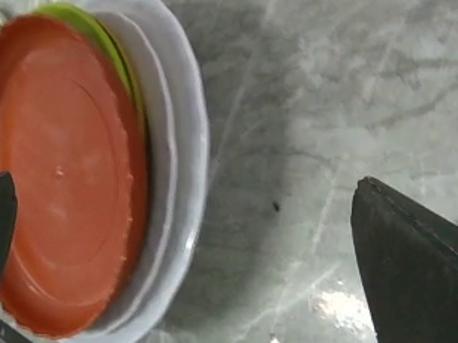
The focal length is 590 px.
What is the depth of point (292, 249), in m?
0.271
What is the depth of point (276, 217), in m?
0.281
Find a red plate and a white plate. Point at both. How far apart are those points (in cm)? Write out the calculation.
Red plate: pixel (50, 119), depth ≈ 33.8 cm
White plate: pixel (130, 2), depth ≈ 32.5 cm
Offset in the image plane ≈ 8.0 cm
Depth offset = 33.8 - 32.5 = 1.3 cm
Total distance = sqrt(offset in the image plane^2 + depth offset^2) = sqrt(8.0^2 + 1.3^2) = 8.1 cm
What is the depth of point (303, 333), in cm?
26.1
